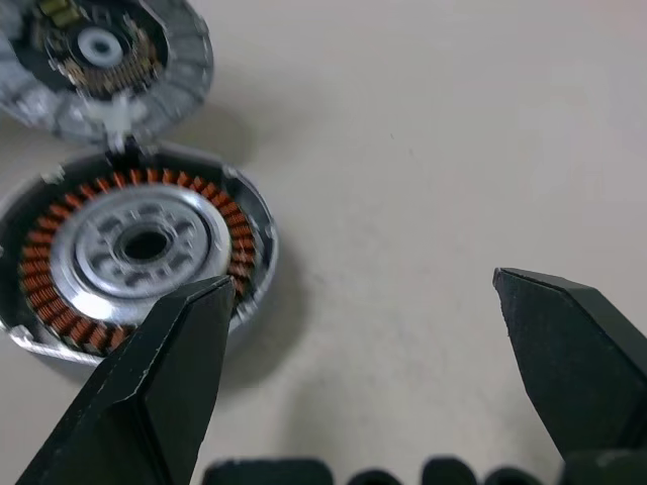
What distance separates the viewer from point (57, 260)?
0.442ft

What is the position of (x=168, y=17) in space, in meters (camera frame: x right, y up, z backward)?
(-0.067, 0.102, -0.179)

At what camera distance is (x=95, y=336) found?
0.12 meters

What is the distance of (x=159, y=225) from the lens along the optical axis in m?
0.15

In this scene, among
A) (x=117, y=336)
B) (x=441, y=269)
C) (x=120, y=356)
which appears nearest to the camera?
(x=120, y=356)

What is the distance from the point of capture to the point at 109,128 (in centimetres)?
15.8

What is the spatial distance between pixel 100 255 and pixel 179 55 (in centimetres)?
9.9

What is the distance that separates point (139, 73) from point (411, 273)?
0.492 ft

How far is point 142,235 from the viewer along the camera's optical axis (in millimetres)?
147

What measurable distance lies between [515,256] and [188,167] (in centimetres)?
16.4

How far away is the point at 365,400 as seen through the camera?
5.94 inches

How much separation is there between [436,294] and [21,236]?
6.51 inches

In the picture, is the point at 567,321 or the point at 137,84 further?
the point at 137,84

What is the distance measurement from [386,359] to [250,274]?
65 mm

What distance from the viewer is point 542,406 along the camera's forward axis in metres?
0.08

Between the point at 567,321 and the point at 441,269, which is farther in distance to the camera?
the point at 441,269

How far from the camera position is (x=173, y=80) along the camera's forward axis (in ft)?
0.58

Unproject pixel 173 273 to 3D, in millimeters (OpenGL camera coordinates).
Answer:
(-51, -10, -140)

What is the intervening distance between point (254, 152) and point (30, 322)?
0.415 feet

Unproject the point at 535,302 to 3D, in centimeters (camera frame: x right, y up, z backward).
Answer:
(4.7, -1.3, -8.5)

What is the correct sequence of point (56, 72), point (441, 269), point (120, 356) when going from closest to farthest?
point (120, 356)
point (56, 72)
point (441, 269)

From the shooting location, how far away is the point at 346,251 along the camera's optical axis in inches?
7.37
